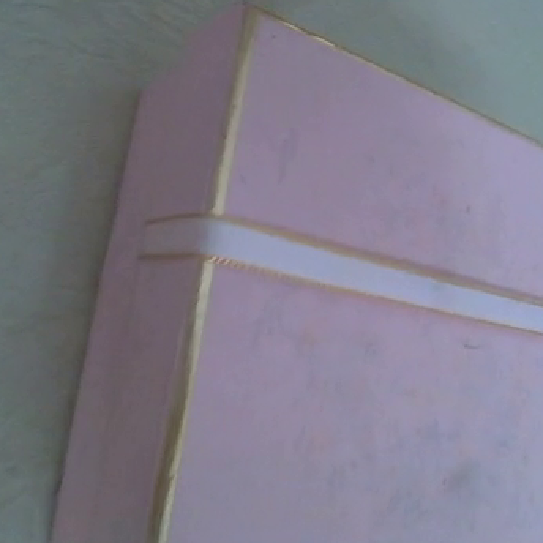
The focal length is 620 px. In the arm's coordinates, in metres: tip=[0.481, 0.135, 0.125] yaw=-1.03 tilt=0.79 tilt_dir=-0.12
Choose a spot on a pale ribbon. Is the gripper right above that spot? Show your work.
Pale ribbon: at (378, 280)
Spot straight below the gripper: (137, 408)
Error right in the picture ≈ 0.057 m
Error up in the picture ≈ 0.029 m
Picture right, in the arm's axes = (cos(yaw), sin(yaw)) = (cos(-1.03), sin(-1.03)) = (0.515, -0.857)
Picture up, in the arm's axes = (-sin(yaw), cos(yaw)) = (0.857, 0.515)
Move = error right × picture right + error up × picture up = 0.057 × (0.515, -0.857) + 0.029 × (0.857, 0.515) = (0.054, -0.034) m
Goal = tip + move = (0.481, 0.135) + (0.054, -0.034) = (0.535, 0.101) m
Length of the move = √(0.054² + (-0.034)²) = 0.064 m
Lined up (within 0.02 m)? 0.064 ≥ 0.02, so no
